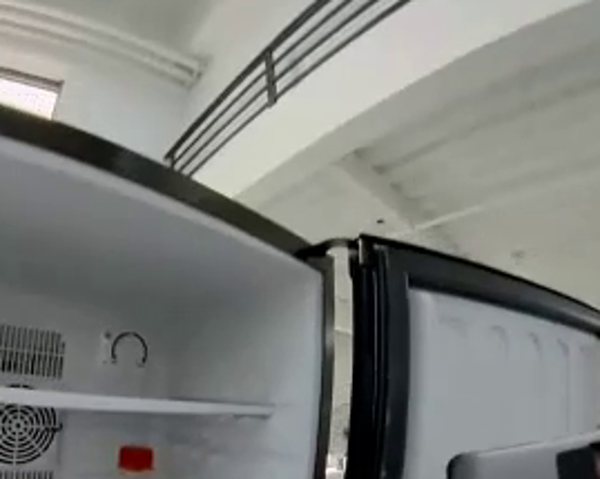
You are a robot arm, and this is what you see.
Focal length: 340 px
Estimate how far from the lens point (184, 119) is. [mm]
3915 mm
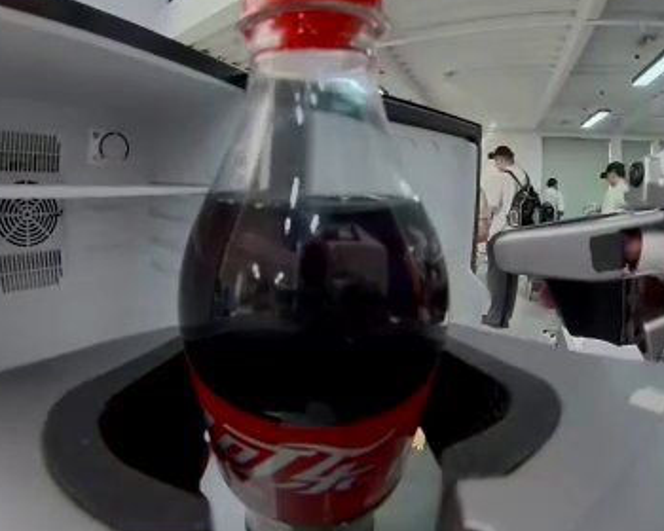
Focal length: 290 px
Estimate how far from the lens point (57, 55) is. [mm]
123 mm
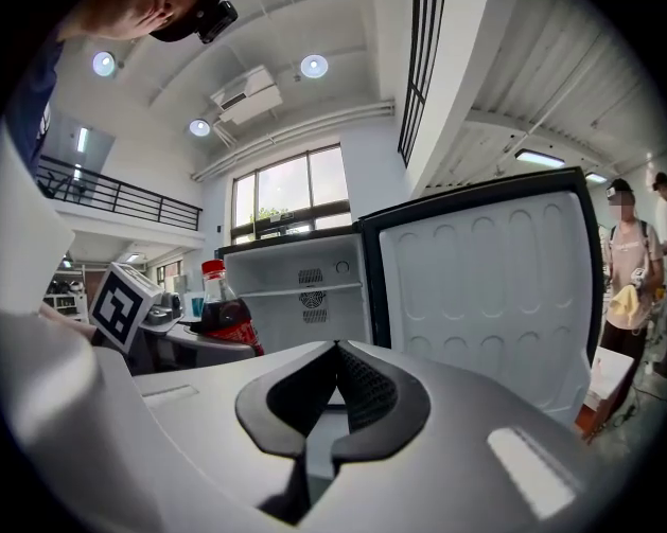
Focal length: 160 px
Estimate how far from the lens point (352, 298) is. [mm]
547 mm
